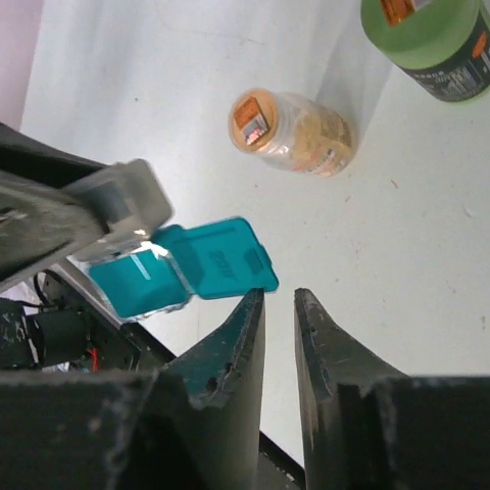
Along the approach direction, how far is the green bottle at <435, 36> past the fingertips in inches? Roughly is fine. Use a full sentence. -> Counting only the direction the gripper points, the green bottle at <435, 36> is ahead of the jaw tips by 4 inches.
Forward gap along the gripper's axis between gripper tips and the pale beige bottle at <291, 132> in inches? Roughly is fine. Use a full sentence. -> Counting only the direction the gripper points, the pale beige bottle at <291, 132> is ahead of the jaw tips by 6 inches.
how far left or right do the fingers have to go to be in line with the green bottle at <435, 36>
Give it in inches. Roughly is fine. Use a full sentence. -> The lateral offset of the green bottle at <435, 36> from the gripper fingertips is 3 inches right.
